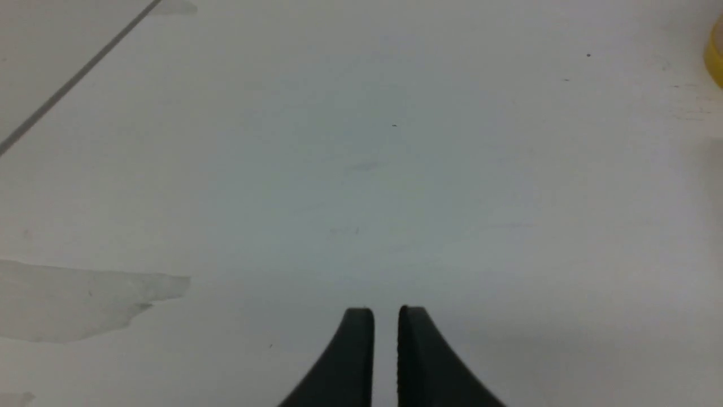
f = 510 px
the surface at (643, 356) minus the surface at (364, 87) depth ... -17.3 centimetres
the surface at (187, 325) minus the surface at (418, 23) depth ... -22.6 centimetres
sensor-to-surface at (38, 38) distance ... 49.3 centimetres
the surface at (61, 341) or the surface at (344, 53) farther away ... The surface at (344, 53)
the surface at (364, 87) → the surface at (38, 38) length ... 33.3 centimetres
